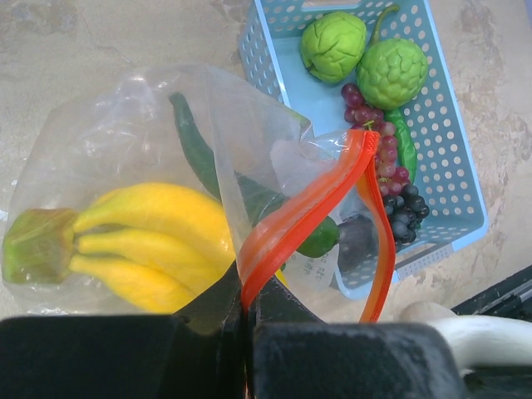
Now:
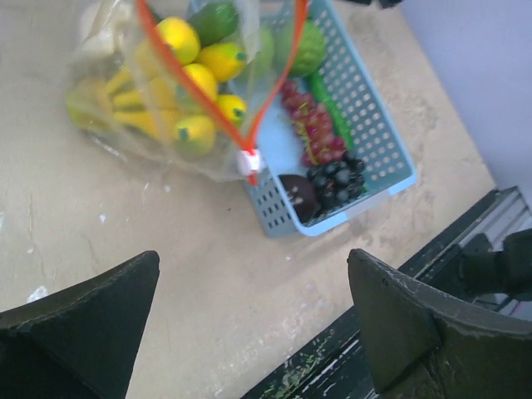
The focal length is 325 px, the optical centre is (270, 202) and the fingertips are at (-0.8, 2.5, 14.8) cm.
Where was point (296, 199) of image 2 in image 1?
[343, 247]
